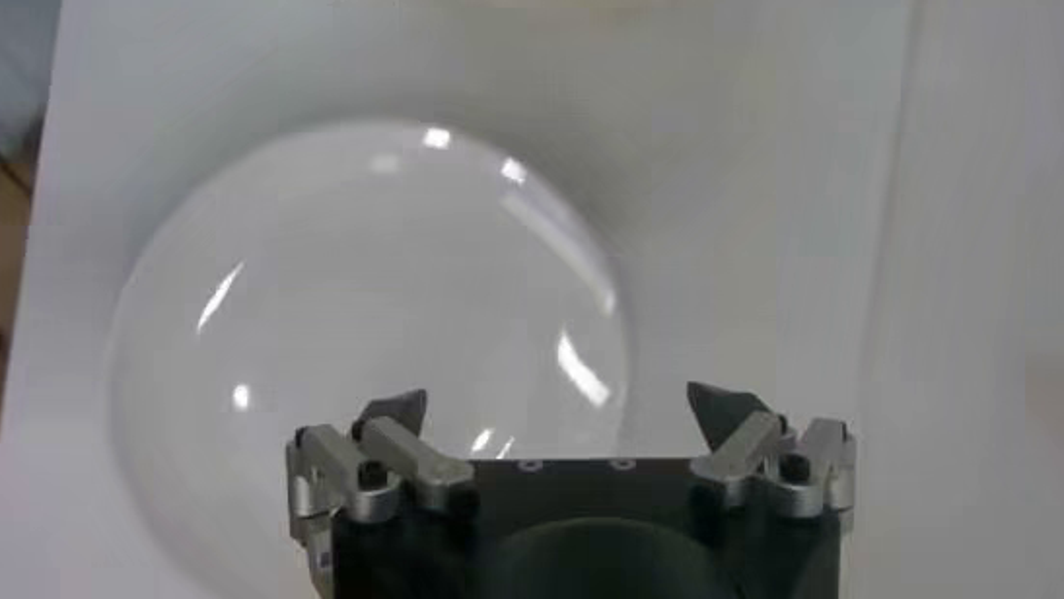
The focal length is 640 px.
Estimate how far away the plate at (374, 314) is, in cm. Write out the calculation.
Actual size ≈ 30.5 cm
Edges: (119, 444), (586, 232)
Size in pixels = √((586 − 119)² + (444 − 232)²) = 513 px
Distance = focal length × actual size / size in pixels = 640 × 30.5 / 513 = 38.1 cm
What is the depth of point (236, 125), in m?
0.388
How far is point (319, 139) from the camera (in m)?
0.378
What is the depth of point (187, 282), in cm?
36.9
